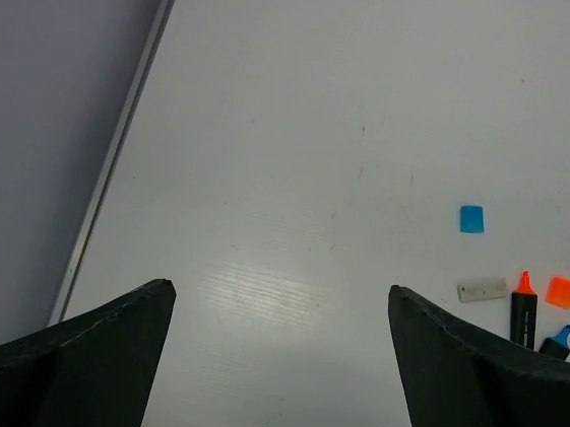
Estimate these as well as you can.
[request] would 15 in of forward travel leave the gripper short of the orange cap at column 562, row 288
Return a boolean.
[reply] False
[request] sideways move needed to align with the marker at column 523, row 298 in inches?
[reply] 10 in right
[request] How big is the sideways gap from the hand to the orange cap at column 562, row 288, and which way in inches?
[reply] 12 in right
[request] remaining fingertip advance to the marker at column 523, row 298 in inches?
[reply] 6 in
